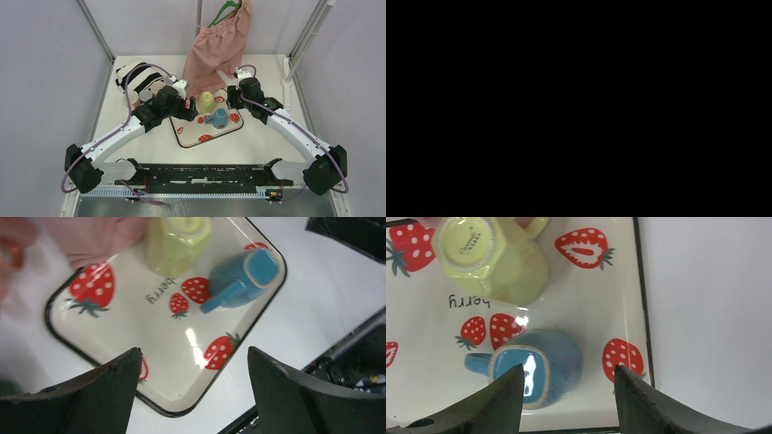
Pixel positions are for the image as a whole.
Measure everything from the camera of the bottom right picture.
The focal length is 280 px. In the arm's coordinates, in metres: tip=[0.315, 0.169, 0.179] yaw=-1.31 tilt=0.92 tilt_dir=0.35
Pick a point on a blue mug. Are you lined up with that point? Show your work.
Blue mug: at (557, 360)
Spot straight below the gripper: (589, 357)
Offset right in the image ≈ -0.022 m
Offset up in the image ≈ 0.001 m
Image right, in the arm's axes = (cos(yaw), sin(yaw)) = (cos(-1.31), sin(-1.31)) = (0.258, -0.966)
Image up, in the arm's axes = (-sin(yaw), cos(yaw)) = (0.966, 0.258)
Move = offset right × image right + offset up × image up = -0.022 × (0.258, -0.966) + 0.001 × (0.966, 0.258) = (-0.005, 0.022) m
New position = tip + move = (0.315, 0.169) + (-0.005, 0.022) = (0.310, 0.191) m
Length of the move = √((-0.005)² + 0.022²) = 0.023 m
Lined up (within 0.02 m)? 0.023 ≥ 0.02, so no
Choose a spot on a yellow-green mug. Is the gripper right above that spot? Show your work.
Yellow-green mug: at (493, 254)
Spot straight below the gripper: (589, 357)
Offset right in the image ≈ -0.066 m
Offset up in the image ≈ 0.083 m
Image right, in the arm's axes = (cos(yaw), sin(yaw)) = (cos(-1.31), sin(-1.31)) = (0.258, -0.966)
Image up, in the arm's axes = (-sin(yaw), cos(yaw)) = (0.966, 0.258)
Move = offset right × image right + offset up × image up = -0.066 × (0.258, -0.966) + 0.083 × (0.966, 0.258) = (0.063, 0.085) m
New position = tip + move = (0.315, 0.169) + (0.063, 0.085) = (0.378, 0.254) m
Length of the move = √(0.063² + 0.085²) = 0.106 m
Lined up (within 0.02 m)? 0.106 ≥ 0.02, so no
